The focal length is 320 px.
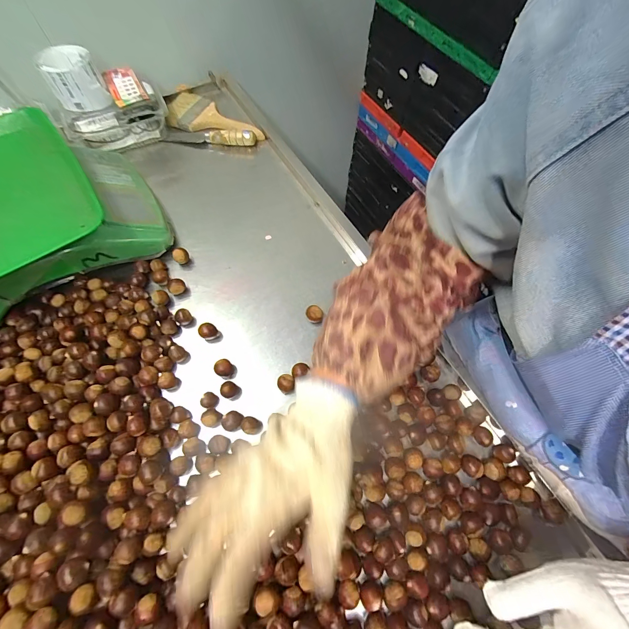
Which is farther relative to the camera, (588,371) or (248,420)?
(248,420)

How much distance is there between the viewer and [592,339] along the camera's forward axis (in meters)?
0.175

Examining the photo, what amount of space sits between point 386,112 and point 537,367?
924 mm

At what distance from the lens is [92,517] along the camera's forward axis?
322mm

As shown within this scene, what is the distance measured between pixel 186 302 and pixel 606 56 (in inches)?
18.51

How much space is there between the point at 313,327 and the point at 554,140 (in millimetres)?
339

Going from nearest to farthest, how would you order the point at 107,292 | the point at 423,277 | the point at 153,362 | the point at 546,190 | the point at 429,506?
1. the point at 546,190
2. the point at 423,277
3. the point at 429,506
4. the point at 153,362
5. the point at 107,292

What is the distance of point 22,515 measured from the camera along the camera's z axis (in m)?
0.310

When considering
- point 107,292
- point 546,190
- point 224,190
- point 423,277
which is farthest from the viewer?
point 224,190

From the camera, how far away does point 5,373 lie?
379 millimetres

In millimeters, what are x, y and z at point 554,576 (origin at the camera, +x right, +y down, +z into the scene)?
(189, 206, 251)

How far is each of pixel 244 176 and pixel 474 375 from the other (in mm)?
522

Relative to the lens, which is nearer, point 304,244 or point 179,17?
point 304,244

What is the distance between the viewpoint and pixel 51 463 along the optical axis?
0.343 m

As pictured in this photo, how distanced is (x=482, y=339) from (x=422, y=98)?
708 millimetres

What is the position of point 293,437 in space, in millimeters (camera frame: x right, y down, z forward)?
(-17, 97, 252)

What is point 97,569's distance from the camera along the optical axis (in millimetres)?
303

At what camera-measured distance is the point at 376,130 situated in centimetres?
96.6

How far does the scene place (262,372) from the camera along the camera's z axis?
1.423ft

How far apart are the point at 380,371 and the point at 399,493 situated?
162mm

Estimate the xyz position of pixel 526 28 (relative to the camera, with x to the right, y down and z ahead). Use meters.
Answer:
(0.110, -0.149, 0.166)

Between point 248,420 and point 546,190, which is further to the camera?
point 248,420

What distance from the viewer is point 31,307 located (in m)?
0.439
